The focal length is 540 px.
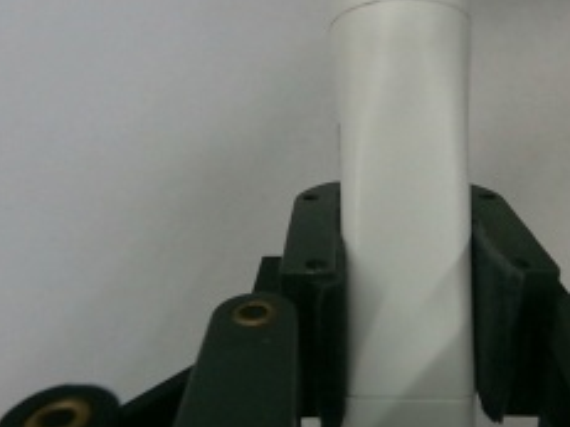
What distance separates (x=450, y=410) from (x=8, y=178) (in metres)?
0.159

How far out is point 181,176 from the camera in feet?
0.567

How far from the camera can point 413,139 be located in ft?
0.241

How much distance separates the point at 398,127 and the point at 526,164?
9.9 cm

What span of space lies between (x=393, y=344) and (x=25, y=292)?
0.123 meters

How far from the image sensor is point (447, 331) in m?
0.076

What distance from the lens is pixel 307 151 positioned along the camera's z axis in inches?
6.69

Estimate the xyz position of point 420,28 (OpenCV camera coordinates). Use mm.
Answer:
(19, -26, 74)

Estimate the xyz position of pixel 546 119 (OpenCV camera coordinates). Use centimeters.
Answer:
(8.3, -3.0, 16.1)

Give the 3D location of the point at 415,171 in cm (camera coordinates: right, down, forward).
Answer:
(1.8, -0.6, 7.3)

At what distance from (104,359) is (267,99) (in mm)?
93

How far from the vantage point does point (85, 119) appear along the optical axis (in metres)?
0.190

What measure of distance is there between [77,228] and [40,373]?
42mm

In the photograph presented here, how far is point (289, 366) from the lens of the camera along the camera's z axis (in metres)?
0.062

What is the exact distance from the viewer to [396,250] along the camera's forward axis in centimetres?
7.6

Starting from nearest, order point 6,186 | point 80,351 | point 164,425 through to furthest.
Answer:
1. point 164,425
2. point 80,351
3. point 6,186

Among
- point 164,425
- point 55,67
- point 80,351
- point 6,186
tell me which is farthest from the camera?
point 55,67

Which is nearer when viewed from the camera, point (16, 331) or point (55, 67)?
point (16, 331)

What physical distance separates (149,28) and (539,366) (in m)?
0.186

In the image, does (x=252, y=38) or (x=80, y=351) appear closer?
(x=80, y=351)

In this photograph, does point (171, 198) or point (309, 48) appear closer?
point (171, 198)

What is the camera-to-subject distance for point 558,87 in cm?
16.6

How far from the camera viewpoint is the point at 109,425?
0.195ft
